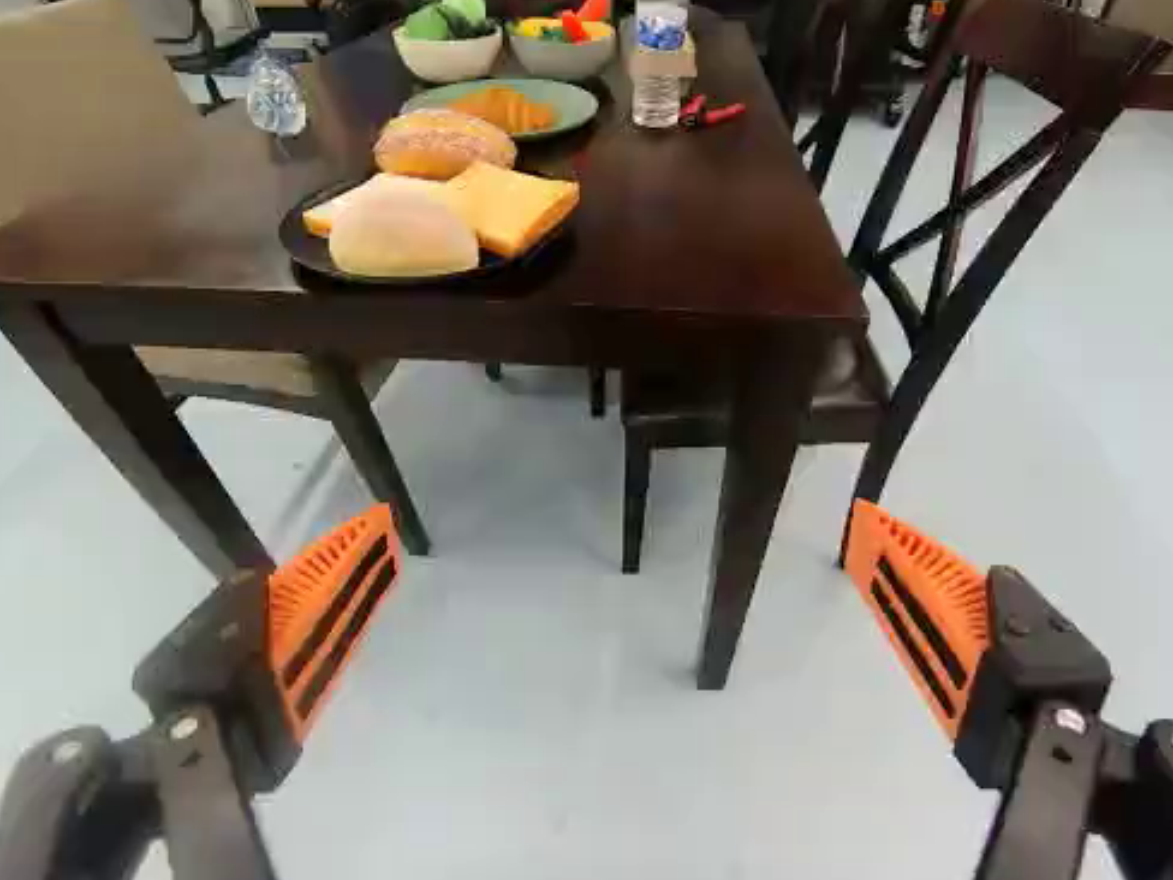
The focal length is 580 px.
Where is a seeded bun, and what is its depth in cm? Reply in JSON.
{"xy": [445, 143], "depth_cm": 53.9}
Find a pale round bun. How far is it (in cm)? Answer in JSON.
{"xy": [407, 232], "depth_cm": 41.4}
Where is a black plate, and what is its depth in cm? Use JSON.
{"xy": [301, 236], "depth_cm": 48.1}
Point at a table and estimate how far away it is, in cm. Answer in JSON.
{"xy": [662, 248], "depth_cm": 49.7}
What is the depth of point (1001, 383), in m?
1.444
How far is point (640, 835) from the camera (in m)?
0.755
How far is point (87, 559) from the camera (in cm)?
102.3
